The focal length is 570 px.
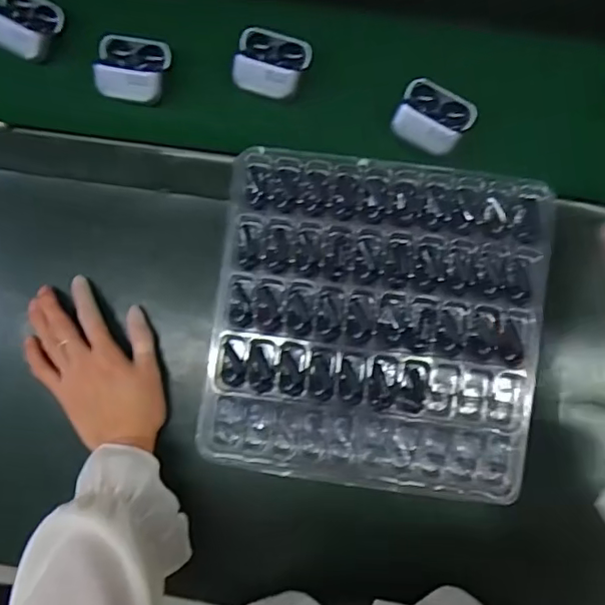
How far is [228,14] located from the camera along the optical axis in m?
0.514

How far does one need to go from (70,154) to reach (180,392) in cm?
23.5

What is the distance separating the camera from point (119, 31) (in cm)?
50.4

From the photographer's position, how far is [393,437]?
462 millimetres

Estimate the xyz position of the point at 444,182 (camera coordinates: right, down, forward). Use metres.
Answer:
(0.112, -0.095, 0.449)

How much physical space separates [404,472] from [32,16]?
0.515 meters

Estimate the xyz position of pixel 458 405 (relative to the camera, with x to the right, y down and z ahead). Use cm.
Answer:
(12.6, 8.3, 45.9)

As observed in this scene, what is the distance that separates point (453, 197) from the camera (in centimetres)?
45.3

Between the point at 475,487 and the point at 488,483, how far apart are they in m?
0.011

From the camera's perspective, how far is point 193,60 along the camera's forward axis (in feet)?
1.691

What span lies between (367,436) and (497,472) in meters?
0.106

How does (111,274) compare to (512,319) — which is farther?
(111,274)

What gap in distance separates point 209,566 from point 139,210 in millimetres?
328

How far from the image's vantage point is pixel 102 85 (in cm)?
50.5

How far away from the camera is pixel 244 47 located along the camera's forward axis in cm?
50.5

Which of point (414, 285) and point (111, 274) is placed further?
point (111, 274)

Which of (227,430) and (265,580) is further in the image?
(265,580)

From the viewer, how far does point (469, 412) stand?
18.15 inches

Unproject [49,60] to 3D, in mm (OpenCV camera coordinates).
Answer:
(-237, -226, 531)

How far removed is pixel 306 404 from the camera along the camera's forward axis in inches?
17.81

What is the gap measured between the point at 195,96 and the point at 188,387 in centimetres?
26.7
